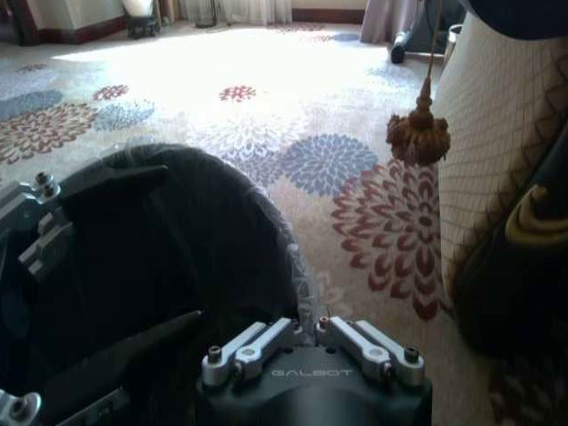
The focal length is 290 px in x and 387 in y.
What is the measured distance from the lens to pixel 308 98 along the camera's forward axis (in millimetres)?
1530

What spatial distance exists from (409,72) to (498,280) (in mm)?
1439

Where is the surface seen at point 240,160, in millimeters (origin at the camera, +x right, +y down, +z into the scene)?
(-166, -150, 1142)

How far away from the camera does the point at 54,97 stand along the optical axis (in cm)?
174.3

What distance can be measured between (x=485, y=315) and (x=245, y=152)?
90.0 centimetres

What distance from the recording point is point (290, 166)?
110.7cm

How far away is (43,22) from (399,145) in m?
3.412

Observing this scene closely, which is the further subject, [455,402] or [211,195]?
[455,402]

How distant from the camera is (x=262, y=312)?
24.3 centimetres

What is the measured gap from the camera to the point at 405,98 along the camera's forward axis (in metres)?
1.453

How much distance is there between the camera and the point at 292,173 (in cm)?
106.8

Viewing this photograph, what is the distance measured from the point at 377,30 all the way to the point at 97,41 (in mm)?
2456

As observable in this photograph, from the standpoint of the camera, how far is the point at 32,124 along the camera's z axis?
4.921ft

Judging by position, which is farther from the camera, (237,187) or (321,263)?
(321,263)

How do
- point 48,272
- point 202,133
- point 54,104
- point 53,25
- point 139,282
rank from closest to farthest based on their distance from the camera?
1. point 48,272
2. point 139,282
3. point 202,133
4. point 54,104
5. point 53,25

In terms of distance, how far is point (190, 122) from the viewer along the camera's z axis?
141.2 cm

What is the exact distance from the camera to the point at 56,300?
221 millimetres

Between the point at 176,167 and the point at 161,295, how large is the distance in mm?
90

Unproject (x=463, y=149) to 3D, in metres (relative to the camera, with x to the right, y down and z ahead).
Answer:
(0.414, -0.109, 0.673)

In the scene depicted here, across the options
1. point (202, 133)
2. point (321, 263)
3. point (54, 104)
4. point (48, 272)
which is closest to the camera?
point (48, 272)

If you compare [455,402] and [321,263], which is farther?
[321,263]

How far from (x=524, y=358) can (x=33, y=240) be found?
2.570 ft

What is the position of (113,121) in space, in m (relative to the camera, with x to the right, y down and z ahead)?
(-0.844, -0.341, 1.470)
